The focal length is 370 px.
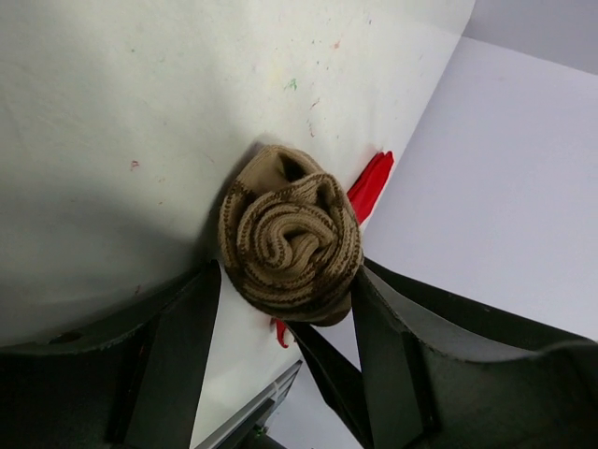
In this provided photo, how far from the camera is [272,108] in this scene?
0.451 ft

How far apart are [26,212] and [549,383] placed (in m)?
0.085

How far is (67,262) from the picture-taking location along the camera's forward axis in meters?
0.082

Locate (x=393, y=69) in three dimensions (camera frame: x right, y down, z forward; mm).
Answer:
(77, -126, 293)

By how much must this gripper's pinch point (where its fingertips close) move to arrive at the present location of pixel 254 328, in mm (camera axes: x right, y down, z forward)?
(-25, 55, 112)

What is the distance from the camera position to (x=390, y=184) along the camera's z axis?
693 millimetres

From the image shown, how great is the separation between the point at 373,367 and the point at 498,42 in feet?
2.623

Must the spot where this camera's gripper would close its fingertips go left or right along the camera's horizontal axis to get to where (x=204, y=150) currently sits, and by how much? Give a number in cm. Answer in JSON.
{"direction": "left", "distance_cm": 2.2}

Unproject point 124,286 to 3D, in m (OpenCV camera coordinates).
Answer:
(-0.050, 0.017, 0.105)

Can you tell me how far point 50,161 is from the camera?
6.8cm

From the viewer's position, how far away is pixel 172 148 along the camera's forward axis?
0.097 m

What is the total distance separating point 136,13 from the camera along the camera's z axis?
70 mm

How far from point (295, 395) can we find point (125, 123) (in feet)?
2.231

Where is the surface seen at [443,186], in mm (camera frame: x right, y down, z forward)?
(270, -74, 674)

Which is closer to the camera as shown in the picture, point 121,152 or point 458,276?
point 121,152

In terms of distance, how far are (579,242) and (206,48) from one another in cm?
72.6

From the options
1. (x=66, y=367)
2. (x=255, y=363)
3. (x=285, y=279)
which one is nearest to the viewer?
(x=66, y=367)

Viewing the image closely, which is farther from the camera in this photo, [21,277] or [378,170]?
[378,170]

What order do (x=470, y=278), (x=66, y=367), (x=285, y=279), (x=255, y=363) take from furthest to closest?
(x=470, y=278)
(x=255, y=363)
(x=285, y=279)
(x=66, y=367)

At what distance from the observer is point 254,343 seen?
28.2cm

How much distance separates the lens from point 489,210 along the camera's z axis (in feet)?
2.137

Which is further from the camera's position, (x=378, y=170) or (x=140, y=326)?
(x=378, y=170)

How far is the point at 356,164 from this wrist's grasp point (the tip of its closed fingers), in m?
0.200

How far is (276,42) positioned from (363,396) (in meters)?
0.134

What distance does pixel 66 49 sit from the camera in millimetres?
62

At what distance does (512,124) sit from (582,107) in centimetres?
12.1

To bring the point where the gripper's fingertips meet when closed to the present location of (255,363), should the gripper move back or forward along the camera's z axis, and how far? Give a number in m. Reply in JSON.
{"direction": "forward", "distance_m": 0.170}
